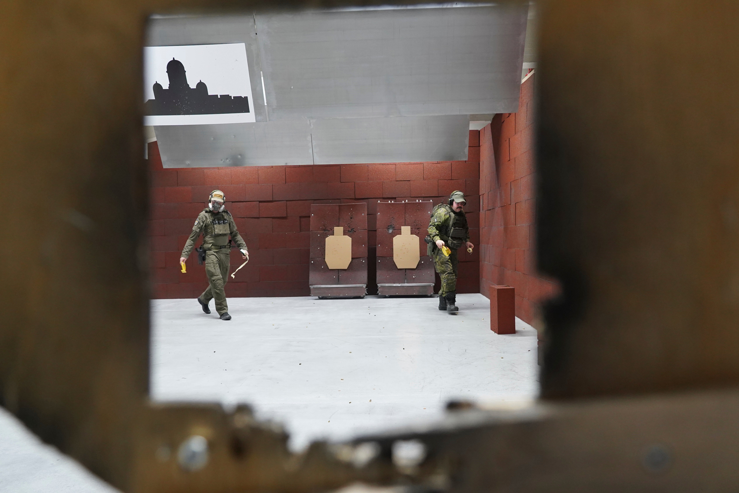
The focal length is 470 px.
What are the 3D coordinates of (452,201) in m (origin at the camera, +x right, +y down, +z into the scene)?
(1.15, -0.62, 6.52)

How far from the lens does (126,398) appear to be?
0.60 metres

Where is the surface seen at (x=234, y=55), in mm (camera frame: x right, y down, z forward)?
(-1467, -2070, 5082)

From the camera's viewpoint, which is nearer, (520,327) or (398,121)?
(520,327)

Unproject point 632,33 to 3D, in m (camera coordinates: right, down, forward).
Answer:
(0.31, -0.25, 0.55)

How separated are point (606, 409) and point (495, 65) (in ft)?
15.0

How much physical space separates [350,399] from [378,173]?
5833 millimetres

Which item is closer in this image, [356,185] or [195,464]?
[195,464]

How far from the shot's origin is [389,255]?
8109mm

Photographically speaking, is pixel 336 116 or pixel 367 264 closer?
pixel 336 116

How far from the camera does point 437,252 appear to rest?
653 cm

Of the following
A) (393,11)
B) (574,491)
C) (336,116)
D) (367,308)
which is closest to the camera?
(574,491)

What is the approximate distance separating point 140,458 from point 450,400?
0.39 meters

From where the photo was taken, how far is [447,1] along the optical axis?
601mm

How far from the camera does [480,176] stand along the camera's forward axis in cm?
808

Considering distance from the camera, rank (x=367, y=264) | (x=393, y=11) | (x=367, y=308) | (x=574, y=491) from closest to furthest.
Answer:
(x=574, y=491)
(x=393, y=11)
(x=367, y=308)
(x=367, y=264)

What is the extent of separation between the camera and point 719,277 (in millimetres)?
571

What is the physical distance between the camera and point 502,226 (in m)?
6.36

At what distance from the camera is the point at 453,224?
6453mm

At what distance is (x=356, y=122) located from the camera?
23.2 ft

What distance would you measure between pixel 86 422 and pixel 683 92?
84 cm

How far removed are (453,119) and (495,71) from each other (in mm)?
2521

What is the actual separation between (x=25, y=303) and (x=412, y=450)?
1.14 metres
